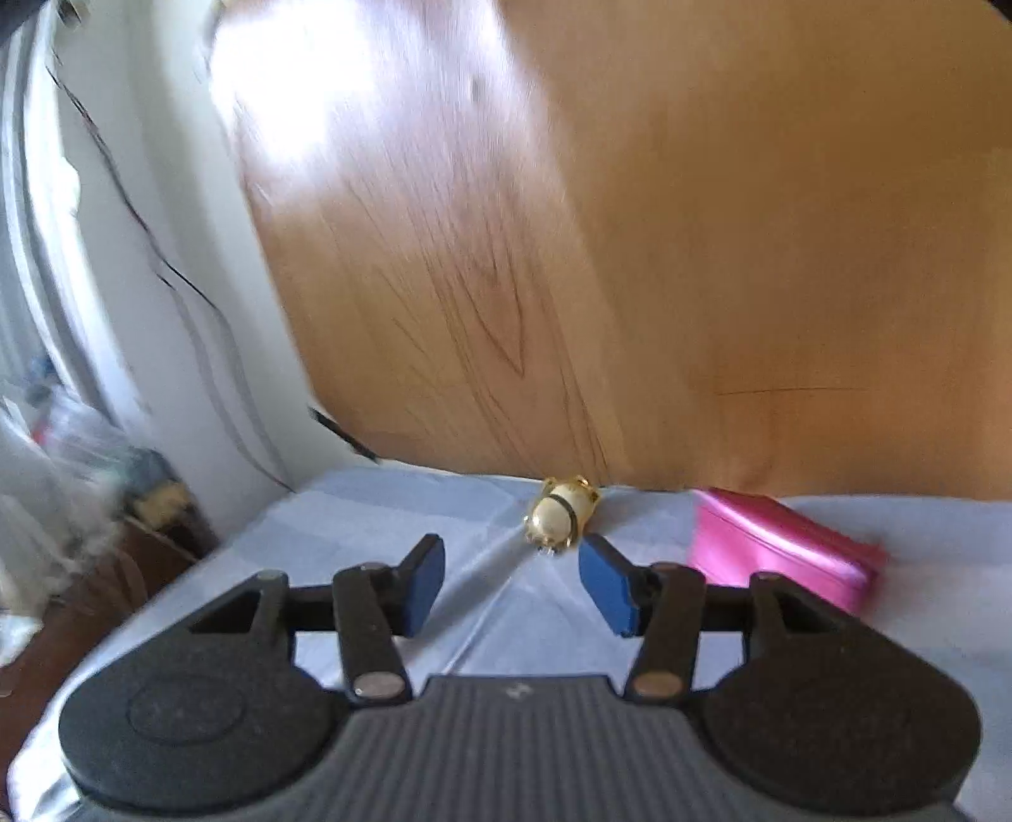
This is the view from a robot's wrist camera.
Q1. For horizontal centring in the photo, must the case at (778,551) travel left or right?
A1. left

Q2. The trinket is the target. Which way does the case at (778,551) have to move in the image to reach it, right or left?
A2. left

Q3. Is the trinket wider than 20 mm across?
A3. yes

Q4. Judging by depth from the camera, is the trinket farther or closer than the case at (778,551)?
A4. farther

